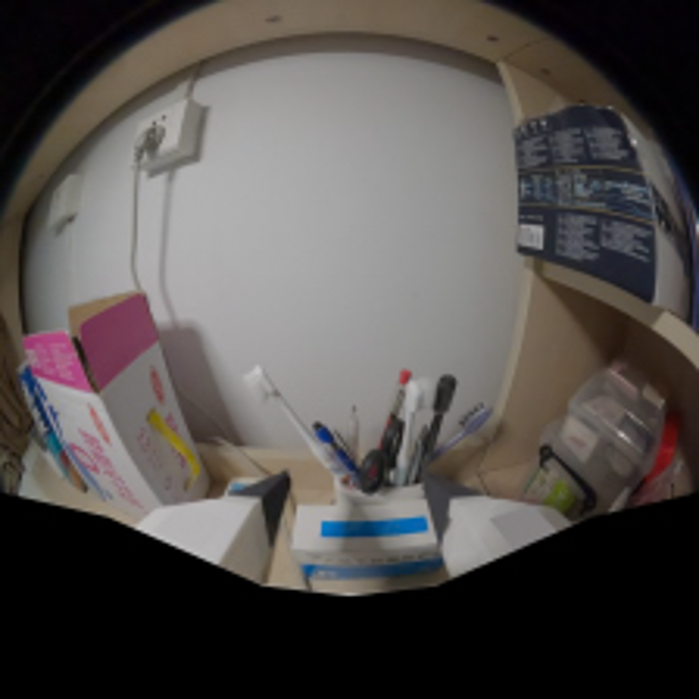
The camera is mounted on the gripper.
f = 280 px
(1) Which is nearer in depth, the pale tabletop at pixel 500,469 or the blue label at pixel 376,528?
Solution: The blue label
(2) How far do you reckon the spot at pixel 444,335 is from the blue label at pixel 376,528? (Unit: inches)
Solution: 9.7 inches
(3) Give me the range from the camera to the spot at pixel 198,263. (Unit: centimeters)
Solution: 28.9 centimeters
